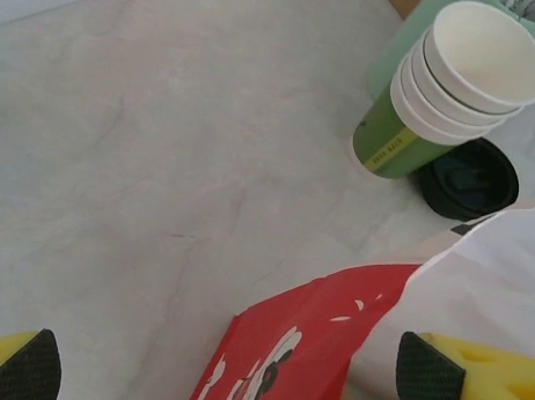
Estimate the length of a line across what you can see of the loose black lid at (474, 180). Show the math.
Actual size ≈ 9.1 cm
Edges: (429, 206), (509, 161)
Apparent size = √((509 - 429)² + (206 - 161)²) = 92 px
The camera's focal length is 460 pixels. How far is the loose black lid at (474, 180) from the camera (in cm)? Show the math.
Distance from the camera = focal length · actual size / apparent size = 460 · 9.1 / 92 = 45.5 cm
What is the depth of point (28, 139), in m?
0.38
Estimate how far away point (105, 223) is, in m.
0.36
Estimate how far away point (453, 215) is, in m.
0.42
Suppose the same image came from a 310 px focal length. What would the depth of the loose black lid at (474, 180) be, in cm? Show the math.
Distance from the camera = focal length · actual size / apparent size = 310 · 9.1 / 92 = 30.7 cm
